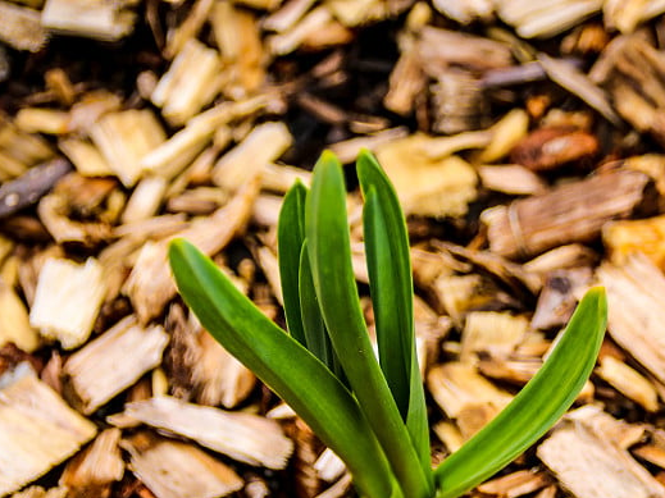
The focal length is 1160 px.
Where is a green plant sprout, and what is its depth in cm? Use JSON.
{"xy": [368, 378], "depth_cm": 26.0}
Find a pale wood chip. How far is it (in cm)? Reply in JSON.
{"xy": [213, 429], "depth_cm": 33.5}
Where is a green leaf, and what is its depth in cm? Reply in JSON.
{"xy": [355, 327], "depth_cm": 25.2}
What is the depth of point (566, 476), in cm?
31.9
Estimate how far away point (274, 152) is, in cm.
40.0
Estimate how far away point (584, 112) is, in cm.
40.0
